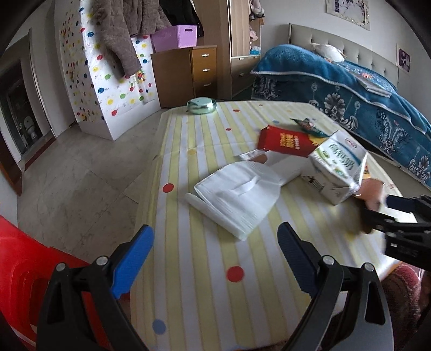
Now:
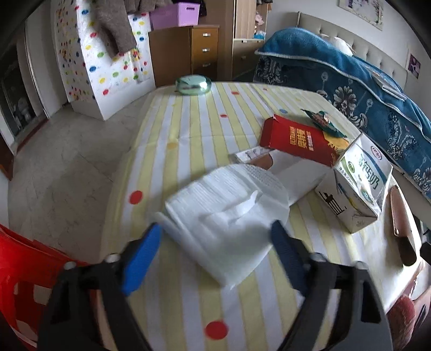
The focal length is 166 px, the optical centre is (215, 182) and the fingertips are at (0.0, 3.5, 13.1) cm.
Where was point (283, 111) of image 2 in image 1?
[275, 122]
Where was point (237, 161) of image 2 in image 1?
[240, 159]
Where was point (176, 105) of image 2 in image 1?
[190, 123]
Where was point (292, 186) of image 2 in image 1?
[282, 173]
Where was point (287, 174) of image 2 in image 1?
[278, 166]
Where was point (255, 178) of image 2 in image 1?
[254, 169]
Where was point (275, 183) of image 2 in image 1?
[269, 171]
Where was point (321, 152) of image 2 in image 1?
[306, 150]
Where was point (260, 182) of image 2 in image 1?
[258, 171]
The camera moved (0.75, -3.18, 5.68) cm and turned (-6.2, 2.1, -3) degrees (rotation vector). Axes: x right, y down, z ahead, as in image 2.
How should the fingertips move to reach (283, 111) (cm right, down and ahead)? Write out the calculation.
Same point in image 1: (275, 122)
Lens distortion: too large to triangulate
Estimated depth ≈ 24.3 cm
Right of the camera ≈ 11.4 cm
Down from the camera ≈ -11.7 cm
From the fingertips = (right, down, depth) - fingertips = (11.4, -11.7, 24.3) - (0.0, 3.5, 13.1) = (11.4, -15.2, 11.2) cm
Between the fingers? no
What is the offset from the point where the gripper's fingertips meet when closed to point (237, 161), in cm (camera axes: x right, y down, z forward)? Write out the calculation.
Same point in image 1: (240, 159)
Lens distortion: small
Corrected for the turn = (240, 159) rotated by (6.2, -2.1, 3) degrees = (236, 142)
Parallax in y = 142 - 161 = -19 px
Pixels from centre = 142 - 182 = -40 px
Depth = (focal length × move down - pixels from centre × move ahead) / parallax = (166 × (-3.18) - (-40) × 5.68) / (-19) = (-527.88 - (-227.2)) / (-19) = -300.68 / (-19) = 15.8 cm
Right of the camera = (x - centre x) × depth / focal length = (237 - 215) × 15.8 / 166 = 2.1 cm
Down from the camera = (y - centre y) × depth / focal length = (161 - 182) × 15.8 / 166 = -2.0 cm
From the fingertips = (right, down, depth) - fingertips = (2.1, -2.0, 15.8) - (0.0, 3.5, 13.1) = (2.1, -5.5, 2.7) cm
Between the fingers? no
